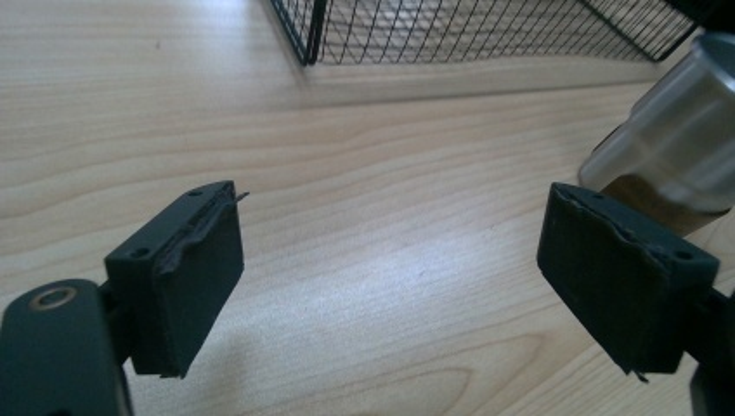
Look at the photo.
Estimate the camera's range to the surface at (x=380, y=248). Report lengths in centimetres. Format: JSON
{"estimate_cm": 16.9}
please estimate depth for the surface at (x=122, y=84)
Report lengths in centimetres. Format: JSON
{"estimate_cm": 18.9}
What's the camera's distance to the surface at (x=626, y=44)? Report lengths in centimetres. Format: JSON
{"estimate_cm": 38.1}
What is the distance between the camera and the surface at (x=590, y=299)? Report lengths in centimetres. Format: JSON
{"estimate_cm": 8.5}
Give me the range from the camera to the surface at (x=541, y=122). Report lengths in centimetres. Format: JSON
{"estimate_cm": 25.8}
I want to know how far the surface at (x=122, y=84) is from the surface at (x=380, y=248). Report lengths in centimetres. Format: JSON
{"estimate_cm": 15.4}
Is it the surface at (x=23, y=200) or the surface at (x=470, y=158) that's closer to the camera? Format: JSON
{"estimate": "surface at (x=23, y=200)"}
